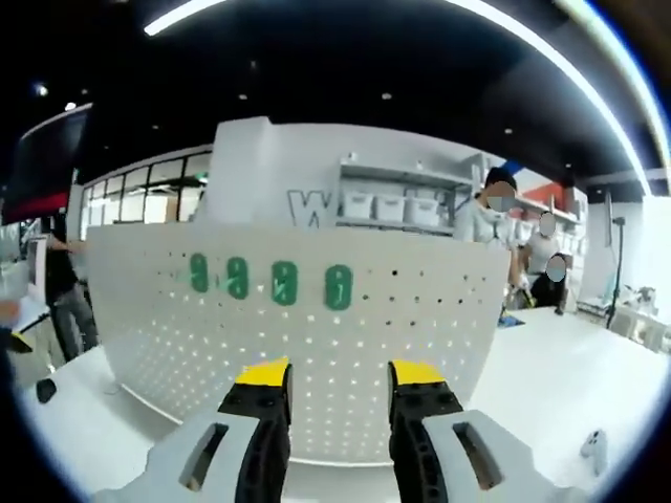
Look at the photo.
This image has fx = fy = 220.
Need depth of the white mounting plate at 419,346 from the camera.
0.216 meters
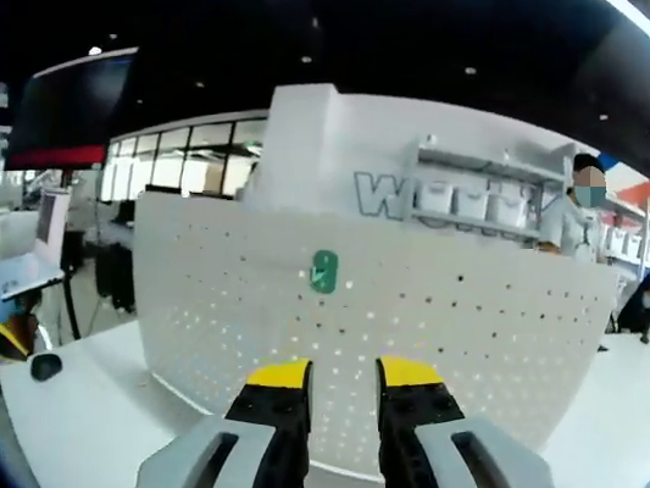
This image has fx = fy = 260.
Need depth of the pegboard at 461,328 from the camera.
0.217 meters
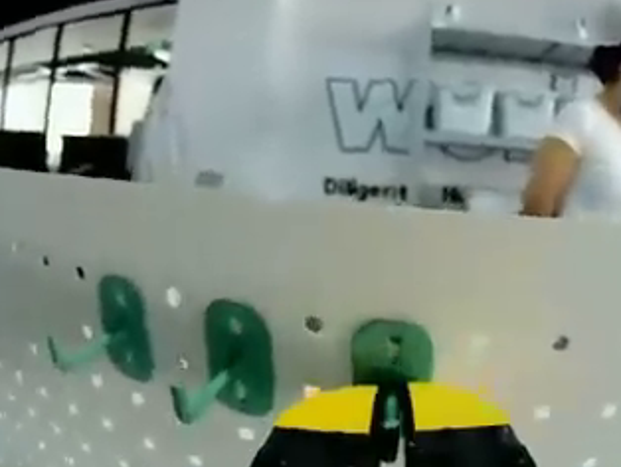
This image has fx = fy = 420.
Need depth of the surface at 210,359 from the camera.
0.144 meters
